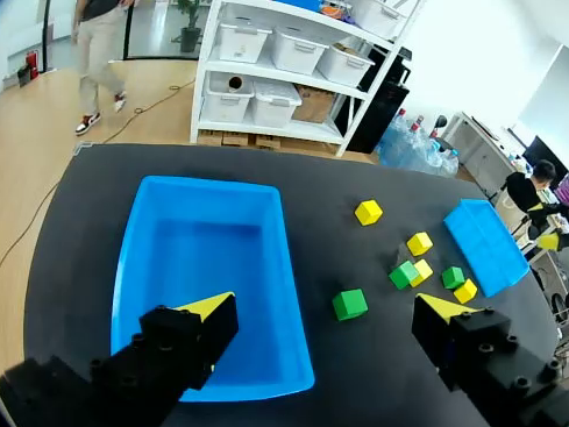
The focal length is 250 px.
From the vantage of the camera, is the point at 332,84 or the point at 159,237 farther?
the point at 332,84

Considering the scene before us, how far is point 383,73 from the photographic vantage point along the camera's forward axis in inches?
51.69

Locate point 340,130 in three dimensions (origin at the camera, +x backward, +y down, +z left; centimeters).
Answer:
(-184.9, -66.4, -43.4)

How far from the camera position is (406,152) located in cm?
168.8

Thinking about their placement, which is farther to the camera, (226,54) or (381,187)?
(226,54)

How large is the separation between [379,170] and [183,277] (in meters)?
0.472

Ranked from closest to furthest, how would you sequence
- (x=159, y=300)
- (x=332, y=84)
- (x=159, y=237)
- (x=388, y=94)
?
(x=159, y=300) < (x=159, y=237) < (x=332, y=84) < (x=388, y=94)

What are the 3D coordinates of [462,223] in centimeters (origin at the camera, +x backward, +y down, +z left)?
(-43.2, 2.6, -38.5)

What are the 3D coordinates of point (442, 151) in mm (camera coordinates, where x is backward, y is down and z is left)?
(-1700, -524, -1312)

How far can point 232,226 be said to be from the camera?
33.1 cm

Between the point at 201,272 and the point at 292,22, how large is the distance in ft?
5.641

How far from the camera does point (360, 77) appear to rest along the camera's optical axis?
135.6 centimetres

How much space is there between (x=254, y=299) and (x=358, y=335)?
0.139 meters

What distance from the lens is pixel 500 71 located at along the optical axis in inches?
65.19

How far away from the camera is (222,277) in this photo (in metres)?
0.283

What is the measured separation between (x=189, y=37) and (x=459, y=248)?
3.092 meters

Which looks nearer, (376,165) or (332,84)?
(376,165)

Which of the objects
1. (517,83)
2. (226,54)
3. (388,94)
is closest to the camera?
(226,54)

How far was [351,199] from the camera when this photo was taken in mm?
439

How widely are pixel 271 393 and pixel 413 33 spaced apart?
8.042 feet

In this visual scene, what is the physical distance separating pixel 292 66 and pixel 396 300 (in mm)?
1369

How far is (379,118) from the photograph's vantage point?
1695mm

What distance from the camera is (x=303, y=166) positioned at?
0.458 meters
